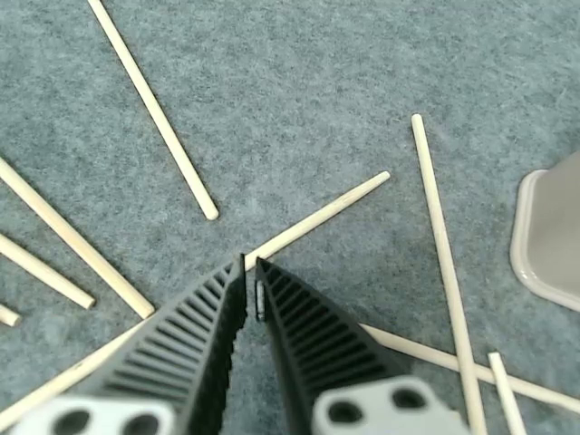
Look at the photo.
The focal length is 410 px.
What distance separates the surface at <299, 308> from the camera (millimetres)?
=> Roughly 104 millimetres.
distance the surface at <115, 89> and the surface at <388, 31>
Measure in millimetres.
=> Straight line: 148 millimetres.
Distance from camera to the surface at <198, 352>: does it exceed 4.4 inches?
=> nope
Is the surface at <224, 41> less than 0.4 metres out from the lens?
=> yep
